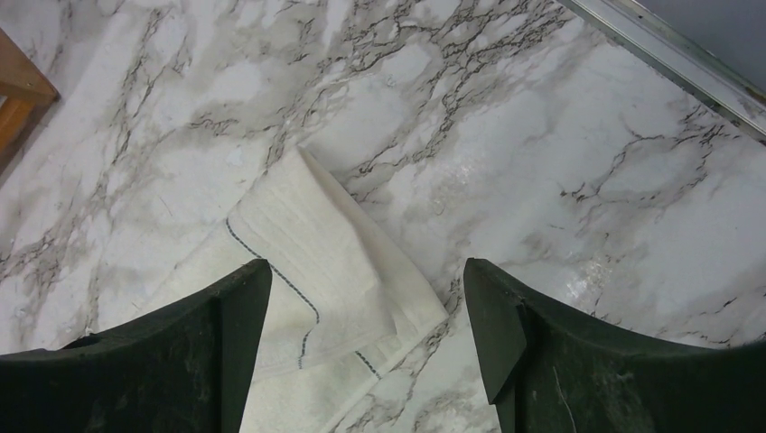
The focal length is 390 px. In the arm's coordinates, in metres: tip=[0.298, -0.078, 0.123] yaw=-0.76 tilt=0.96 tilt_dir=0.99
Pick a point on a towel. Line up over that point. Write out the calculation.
Towel: pixel (312, 247)
Spot straight below the gripper: (416, 256)
Gap right in the image ≈ -0.063 m
Gap up in the image ≈ 0.007 m
Image right, in the arm's axes = (cos(yaw), sin(yaw)) = (cos(-0.76), sin(-0.76)) = (0.725, -0.689)
Image up, in the arm's axes = (-sin(yaw), cos(yaw)) = (0.689, 0.725)
Move = gap right * image right + gap up * image up = -0.063 * (0.725, -0.689) + 0.007 * (0.689, 0.725) = (-0.041, 0.048) m
Goal = tip + move = (0.298, -0.078) + (-0.041, 0.048) = (0.257, -0.030) m
Distance to move = sqrt((-0.041)^2 + 0.048^2) = 0.063 m
Lined up before the move (within 0.02 m)? 0.063 >= 0.02, so no
